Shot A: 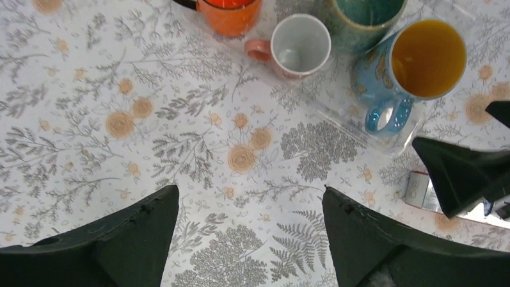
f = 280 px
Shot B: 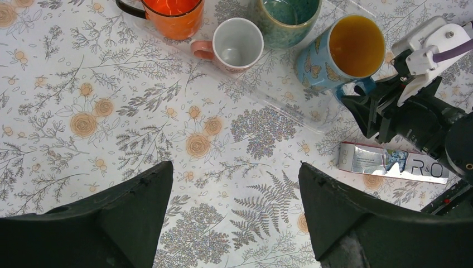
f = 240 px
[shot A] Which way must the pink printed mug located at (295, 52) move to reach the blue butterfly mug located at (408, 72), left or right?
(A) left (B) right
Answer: B
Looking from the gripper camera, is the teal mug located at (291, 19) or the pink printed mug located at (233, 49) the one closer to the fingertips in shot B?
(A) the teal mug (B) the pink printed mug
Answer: B
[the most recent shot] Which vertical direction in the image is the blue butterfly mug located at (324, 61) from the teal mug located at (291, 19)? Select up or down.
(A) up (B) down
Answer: B
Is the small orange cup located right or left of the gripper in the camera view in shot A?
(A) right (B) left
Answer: B
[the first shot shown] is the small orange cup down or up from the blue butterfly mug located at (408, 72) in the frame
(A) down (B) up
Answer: B
